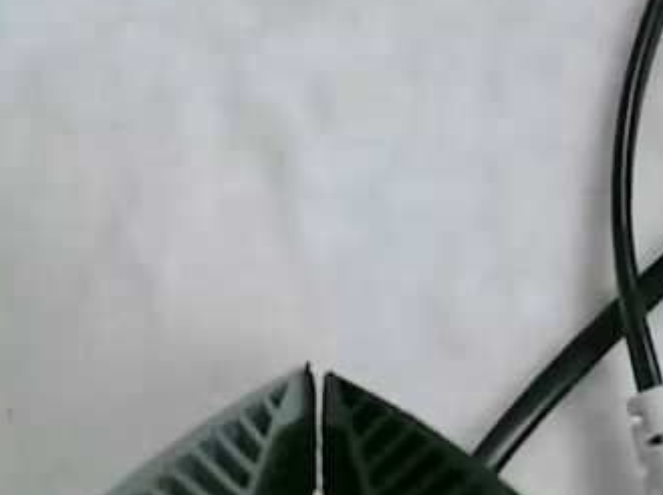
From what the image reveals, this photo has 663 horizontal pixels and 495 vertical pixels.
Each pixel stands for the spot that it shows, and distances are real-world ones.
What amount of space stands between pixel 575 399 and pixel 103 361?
92 mm

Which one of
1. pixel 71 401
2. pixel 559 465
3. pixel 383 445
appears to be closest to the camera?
pixel 383 445

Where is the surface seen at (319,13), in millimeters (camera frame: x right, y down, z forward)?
(-2, -47, 180)

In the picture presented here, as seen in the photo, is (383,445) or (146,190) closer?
(383,445)

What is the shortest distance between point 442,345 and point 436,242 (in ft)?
0.060

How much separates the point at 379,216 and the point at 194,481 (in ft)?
0.241

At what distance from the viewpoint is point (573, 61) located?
15.9cm

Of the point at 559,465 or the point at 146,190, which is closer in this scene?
the point at 559,465

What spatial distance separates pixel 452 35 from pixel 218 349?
0.074 m

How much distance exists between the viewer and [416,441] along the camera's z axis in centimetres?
11.5

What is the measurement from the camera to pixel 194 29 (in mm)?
190

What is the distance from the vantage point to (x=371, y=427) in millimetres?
118

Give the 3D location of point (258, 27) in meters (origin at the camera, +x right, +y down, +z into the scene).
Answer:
(-0.015, -0.045, 0.185)

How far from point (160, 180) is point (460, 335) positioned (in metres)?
0.070

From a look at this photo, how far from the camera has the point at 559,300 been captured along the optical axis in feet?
0.499

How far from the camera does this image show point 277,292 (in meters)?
0.172

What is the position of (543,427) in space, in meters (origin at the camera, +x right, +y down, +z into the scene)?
(0.035, 0.030, 0.149)

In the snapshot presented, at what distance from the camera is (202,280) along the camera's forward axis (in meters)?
0.178

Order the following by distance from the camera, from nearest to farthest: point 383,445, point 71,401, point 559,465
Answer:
point 383,445, point 559,465, point 71,401

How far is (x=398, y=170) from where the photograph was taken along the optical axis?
0.550ft

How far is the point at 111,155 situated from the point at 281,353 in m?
0.058

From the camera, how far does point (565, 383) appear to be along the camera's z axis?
5.71 inches
